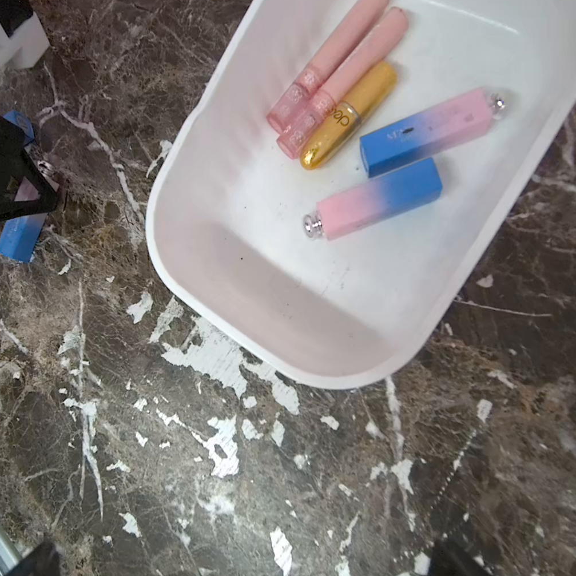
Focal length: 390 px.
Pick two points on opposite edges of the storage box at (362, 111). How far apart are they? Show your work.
Physical size ~ 16.4 cm
Opposite edges: (234, 35), (514, 201)
Apparent size = sqrt((514 - 234)**2 + (201 - 35)**2) = 326 px
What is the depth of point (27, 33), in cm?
25.1
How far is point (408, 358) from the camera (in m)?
0.173
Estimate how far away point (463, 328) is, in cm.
22.5
